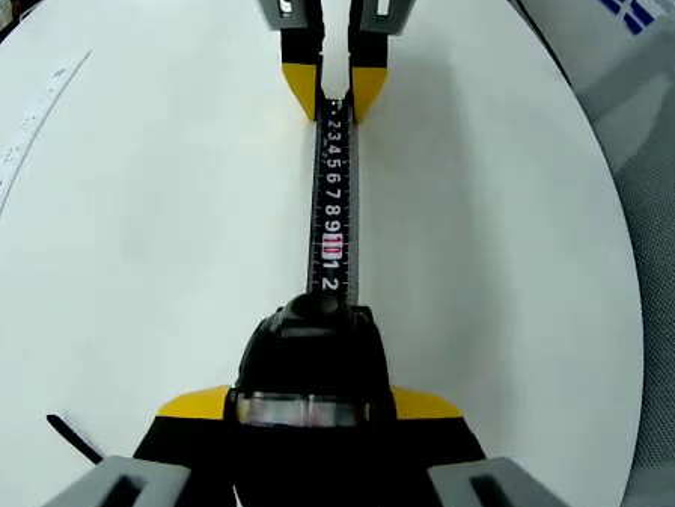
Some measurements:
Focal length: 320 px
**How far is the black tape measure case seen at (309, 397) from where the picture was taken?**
7.6 cm.

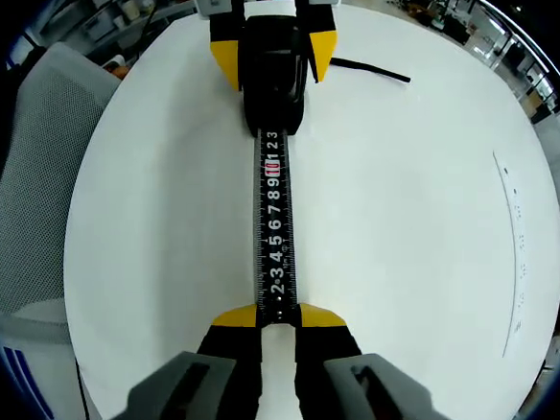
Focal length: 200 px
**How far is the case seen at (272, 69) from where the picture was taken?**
10.9 cm.

